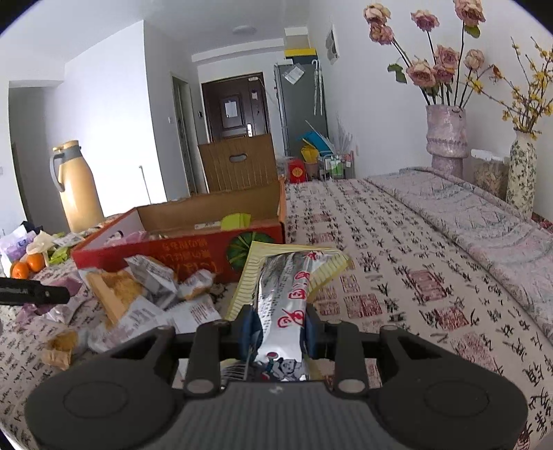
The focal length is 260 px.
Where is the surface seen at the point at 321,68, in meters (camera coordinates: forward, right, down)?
(2.453, 0.522, -2.147)

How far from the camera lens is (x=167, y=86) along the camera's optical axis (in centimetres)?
272.1

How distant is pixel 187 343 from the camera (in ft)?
0.279

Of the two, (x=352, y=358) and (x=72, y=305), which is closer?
(x=352, y=358)

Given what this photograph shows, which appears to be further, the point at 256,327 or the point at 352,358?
the point at 256,327

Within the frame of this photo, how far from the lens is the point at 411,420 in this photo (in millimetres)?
40

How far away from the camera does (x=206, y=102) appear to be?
415.8 centimetres

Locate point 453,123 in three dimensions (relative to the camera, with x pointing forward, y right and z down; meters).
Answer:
(0.506, 0.471, -0.339)

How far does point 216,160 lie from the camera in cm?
124.0

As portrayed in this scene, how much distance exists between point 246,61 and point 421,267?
4.975 metres

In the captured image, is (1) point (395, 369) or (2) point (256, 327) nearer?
(1) point (395, 369)

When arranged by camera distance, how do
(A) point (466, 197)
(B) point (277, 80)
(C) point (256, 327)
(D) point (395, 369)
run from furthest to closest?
(B) point (277, 80), (A) point (466, 197), (C) point (256, 327), (D) point (395, 369)

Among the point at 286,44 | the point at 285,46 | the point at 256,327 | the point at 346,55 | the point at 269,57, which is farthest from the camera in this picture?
the point at 269,57

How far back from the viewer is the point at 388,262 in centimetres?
30.8

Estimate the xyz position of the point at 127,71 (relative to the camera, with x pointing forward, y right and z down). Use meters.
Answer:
(2.049, -1.731, -2.065)

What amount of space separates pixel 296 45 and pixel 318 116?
1.368 meters

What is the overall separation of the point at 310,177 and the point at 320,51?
1.630 meters

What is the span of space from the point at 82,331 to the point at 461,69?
95.6 cm

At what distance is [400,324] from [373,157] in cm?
159.1

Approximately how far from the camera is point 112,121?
2305mm

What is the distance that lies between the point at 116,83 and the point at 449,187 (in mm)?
3333

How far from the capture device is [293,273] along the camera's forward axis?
0.148 m

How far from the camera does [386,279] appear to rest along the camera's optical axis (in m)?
0.276
